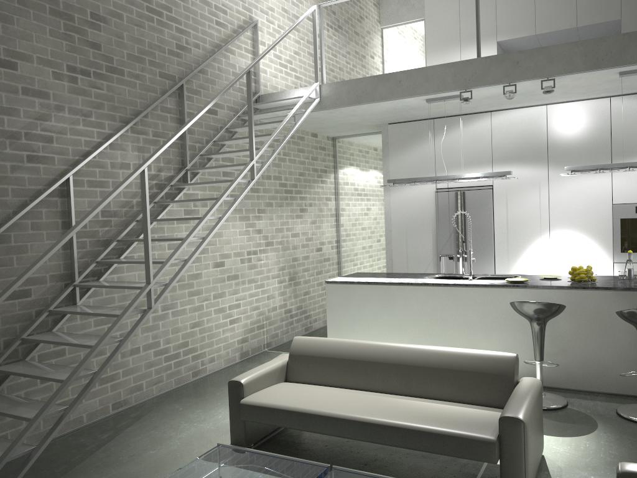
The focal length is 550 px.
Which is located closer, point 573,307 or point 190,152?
point 573,307

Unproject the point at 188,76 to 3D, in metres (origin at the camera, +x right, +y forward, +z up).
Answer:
(-1.38, 5.86, 1.73)

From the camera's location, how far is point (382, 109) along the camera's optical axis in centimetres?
682

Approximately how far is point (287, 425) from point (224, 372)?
2.60 metres

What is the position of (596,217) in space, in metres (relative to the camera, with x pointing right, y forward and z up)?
(3.36, 6.65, 0.26)

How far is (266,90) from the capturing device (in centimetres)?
729

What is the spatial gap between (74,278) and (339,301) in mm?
2826

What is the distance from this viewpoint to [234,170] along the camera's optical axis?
665cm

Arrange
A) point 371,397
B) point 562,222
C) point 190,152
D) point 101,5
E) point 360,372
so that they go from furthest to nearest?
point 562,222
point 190,152
point 101,5
point 360,372
point 371,397

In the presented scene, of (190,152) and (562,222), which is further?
(562,222)

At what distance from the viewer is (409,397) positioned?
3.96 metres

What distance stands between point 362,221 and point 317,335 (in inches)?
79.1

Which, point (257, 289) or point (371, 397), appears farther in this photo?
point (257, 289)

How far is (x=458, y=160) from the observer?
7.40 meters

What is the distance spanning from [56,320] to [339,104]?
3869mm

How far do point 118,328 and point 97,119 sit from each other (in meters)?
1.90

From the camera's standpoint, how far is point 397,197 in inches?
309

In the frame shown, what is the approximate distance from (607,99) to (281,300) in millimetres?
4749

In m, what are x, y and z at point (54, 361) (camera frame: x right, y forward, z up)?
(-2.15, 4.49, -0.99)

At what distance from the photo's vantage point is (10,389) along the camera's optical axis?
4160 mm

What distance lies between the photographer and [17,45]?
426 cm

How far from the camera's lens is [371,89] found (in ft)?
20.8

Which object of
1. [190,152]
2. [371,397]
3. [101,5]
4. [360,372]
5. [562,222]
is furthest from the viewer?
[562,222]
